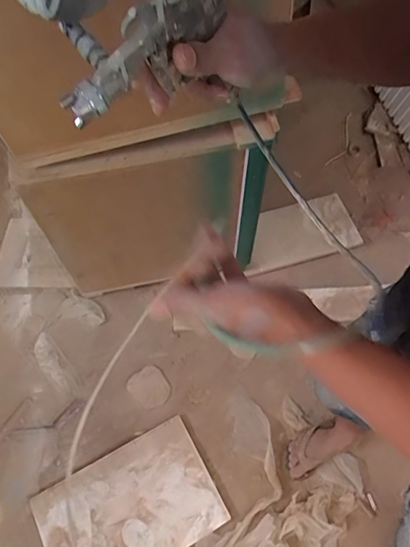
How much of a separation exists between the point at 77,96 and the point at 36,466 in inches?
49.38

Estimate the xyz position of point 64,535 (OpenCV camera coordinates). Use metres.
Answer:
(-0.377, 0.705, 1.148)

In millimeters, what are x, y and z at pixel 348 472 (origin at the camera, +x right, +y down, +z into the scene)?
(417, 577, 1240)

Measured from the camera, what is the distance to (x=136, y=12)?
267mm

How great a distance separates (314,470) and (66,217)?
3.217ft

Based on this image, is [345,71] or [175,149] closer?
[345,71]

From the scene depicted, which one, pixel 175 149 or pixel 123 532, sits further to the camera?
pixel 123 532

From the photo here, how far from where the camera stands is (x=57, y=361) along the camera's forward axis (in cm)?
139.6

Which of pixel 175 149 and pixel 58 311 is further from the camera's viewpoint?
pixel 58 311

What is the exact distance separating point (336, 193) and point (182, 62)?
60.23 inches

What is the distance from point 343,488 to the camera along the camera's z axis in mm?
1223

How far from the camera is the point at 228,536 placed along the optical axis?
3.799 feet

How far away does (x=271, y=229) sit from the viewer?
1581 mm

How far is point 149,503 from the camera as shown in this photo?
119.2 centimetres

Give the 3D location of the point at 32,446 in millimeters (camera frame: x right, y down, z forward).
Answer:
(-513, 517, 1271)

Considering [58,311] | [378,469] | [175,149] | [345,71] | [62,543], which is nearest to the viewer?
[345,71]

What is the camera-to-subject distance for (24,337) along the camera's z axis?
1.50 m

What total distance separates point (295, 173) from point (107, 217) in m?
0.95

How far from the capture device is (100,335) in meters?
1.45

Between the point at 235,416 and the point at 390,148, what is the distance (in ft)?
4.36

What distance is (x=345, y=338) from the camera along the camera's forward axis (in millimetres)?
325

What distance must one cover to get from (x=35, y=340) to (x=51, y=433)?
1.056 ft

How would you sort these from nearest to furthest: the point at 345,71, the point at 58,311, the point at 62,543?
the point at 345,71
the point at 62,543
the point at 58,311
